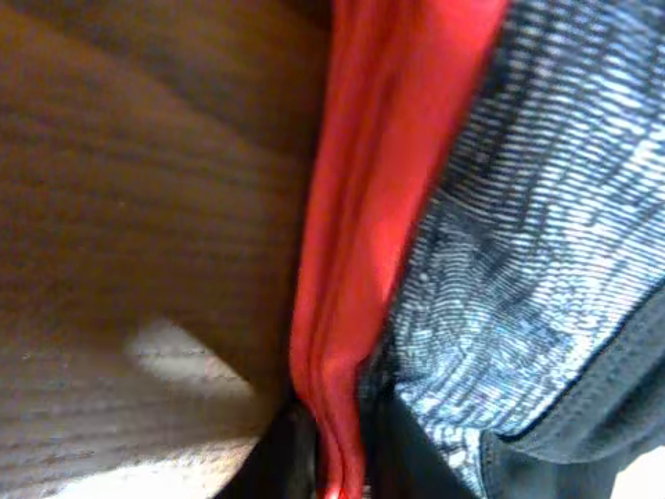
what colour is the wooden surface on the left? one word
brown
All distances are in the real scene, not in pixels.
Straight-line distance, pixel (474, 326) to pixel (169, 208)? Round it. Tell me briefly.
About 7cm, straight-line.
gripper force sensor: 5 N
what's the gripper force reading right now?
The gripper force sensor reads 5 N.
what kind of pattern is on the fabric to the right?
It has fine, wavy dark and light lines.
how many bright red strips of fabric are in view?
just one
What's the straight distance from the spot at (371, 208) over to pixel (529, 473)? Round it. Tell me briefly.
Close to 13cm.
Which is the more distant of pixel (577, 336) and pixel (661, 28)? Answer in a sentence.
The more distant is pixel (577, 336).
